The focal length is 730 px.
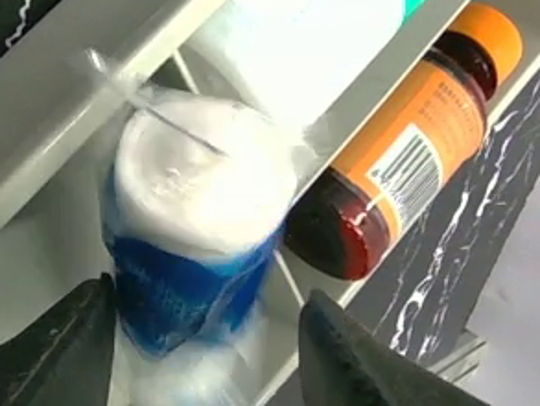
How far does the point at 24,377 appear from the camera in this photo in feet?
0.300

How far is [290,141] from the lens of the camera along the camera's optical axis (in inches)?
5.21

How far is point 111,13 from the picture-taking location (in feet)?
0.427

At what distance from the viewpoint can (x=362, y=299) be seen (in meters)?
0.352

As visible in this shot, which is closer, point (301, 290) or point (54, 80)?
point (54, 80)

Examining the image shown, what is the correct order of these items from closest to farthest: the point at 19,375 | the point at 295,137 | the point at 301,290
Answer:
the point at 19,375, the point at 295,137, the point at 301,290

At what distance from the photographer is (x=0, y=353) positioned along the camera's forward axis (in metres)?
0.101

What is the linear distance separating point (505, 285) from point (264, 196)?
47.9cm

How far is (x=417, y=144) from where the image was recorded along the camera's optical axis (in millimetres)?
211

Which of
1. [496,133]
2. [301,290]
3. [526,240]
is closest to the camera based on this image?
[301,290]

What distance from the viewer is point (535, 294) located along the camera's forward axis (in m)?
0.546

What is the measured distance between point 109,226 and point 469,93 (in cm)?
13.3

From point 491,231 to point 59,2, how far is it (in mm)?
373

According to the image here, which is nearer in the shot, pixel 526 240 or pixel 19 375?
pixel 19 375

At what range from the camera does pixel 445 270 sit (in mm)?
431

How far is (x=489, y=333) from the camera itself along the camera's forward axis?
0.577 metres

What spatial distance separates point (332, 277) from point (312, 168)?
5.8 centimetres

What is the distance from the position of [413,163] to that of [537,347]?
0.397 metres

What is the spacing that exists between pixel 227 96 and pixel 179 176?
28 mm

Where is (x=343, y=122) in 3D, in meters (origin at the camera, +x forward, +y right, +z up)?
(0.187, 0.019, 0.020)

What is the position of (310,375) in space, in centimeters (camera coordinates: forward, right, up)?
(13.2, 0.7, -3.1)

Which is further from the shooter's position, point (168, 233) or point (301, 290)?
point (301, 290)

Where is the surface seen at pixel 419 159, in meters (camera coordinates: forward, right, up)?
(0.212, 0.042, 0.012)
